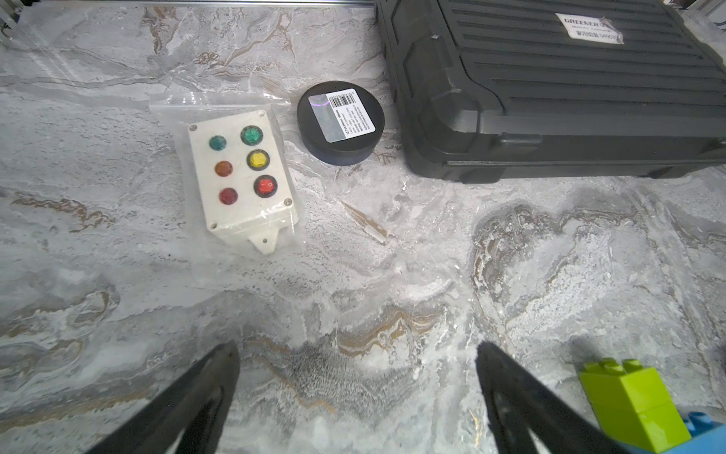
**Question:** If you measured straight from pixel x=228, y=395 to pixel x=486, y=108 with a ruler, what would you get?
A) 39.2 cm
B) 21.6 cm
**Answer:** B

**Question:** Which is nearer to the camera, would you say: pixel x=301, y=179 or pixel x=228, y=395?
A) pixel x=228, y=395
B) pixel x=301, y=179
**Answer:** A

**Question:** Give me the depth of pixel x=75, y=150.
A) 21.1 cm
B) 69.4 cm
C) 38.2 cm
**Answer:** A

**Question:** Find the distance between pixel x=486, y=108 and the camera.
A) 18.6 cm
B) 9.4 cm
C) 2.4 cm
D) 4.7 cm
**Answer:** A

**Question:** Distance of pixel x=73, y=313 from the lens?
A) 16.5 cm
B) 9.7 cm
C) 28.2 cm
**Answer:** A

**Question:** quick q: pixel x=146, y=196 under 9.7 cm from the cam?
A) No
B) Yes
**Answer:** A

